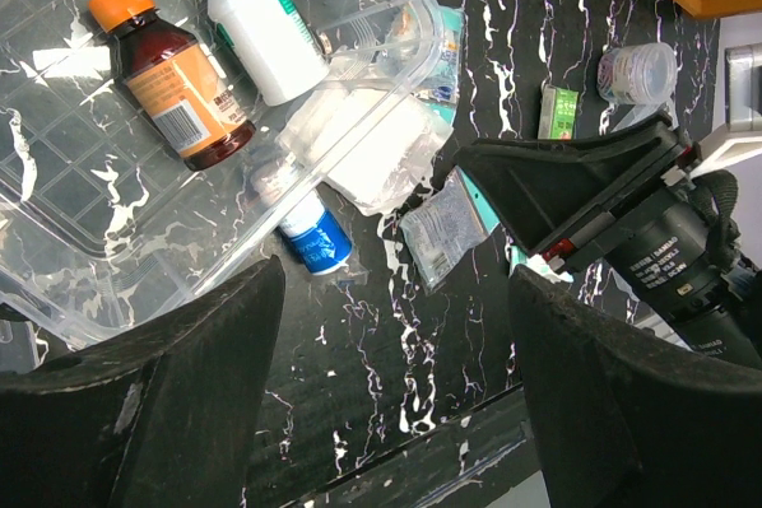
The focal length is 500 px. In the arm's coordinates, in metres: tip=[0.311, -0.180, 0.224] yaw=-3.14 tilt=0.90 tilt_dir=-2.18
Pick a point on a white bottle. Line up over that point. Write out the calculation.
White bottle: pixel (250, 5)
Where the gripper would land: (279, 220)
Gap right in the picture ≈ 0.017 m, ignoring height (the point only appears left of the landing spot because of the viewpoint)
Gap up in the picture ≈ 0.103 m
Picture right, in the arm's axes = (cos(yaw), sin(yaw)) = (cos(-3.14), sin(-3.14)) = (-1.000, -0.002)
Picture up, in the arm's axes = (-sin(yaw), cos(yaw)) = (0.002, -1.000)
Move = gap right · picture right + gap up · picture up = 0.017 · (-1.000, -0.002) + 0.103 · (0.002, -1.000) = (-0.017, -0.103) m
Goal = tip + move = (0.311, -0.180) + (-0.017, -0.103) = (0.294, -0.283) m
Length of the move = √((-0.017)² + (-0.103)²) = 0.104 m
Already lined up (within 0.02 m)? 0.104 ≥ 0.02, so no
